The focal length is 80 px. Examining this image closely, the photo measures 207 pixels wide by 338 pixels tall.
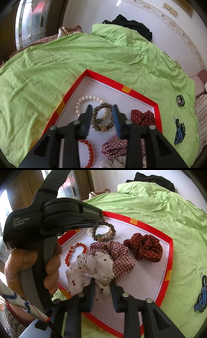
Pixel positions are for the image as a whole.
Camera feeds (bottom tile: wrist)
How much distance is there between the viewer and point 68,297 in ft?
0.369

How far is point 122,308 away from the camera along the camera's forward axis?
6.6 centimetres

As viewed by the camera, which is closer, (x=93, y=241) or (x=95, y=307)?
(x=95, y=307)

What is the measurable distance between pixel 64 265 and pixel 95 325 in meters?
0.146

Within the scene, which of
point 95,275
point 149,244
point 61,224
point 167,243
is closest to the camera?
point 61,224

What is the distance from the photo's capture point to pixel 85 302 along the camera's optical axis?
74mm

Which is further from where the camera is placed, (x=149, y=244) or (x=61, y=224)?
(x=149, y=244)

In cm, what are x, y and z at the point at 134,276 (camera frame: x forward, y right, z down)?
(14.4, 6.3, 3.3)

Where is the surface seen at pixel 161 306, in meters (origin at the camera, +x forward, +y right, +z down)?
(0.103, 0.118, 0.094)

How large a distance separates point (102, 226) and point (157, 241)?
0.164 meters

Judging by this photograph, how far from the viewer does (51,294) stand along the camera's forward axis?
8.5 centimetres

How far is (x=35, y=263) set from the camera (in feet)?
0.220

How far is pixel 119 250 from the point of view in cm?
14.0

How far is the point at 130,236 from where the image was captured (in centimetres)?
20.2

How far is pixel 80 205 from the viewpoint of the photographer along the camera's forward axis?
64 millimetres

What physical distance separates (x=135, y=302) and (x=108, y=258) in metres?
0.077

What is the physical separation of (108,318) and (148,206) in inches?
19.59

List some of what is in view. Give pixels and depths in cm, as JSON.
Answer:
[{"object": "plaid scrunchie", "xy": [116, 256], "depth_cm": 13.7}, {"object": "red beads", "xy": [76, 253], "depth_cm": 18.9}, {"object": "white cherry scrunchie", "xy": [90, 266], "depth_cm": 12.1}]
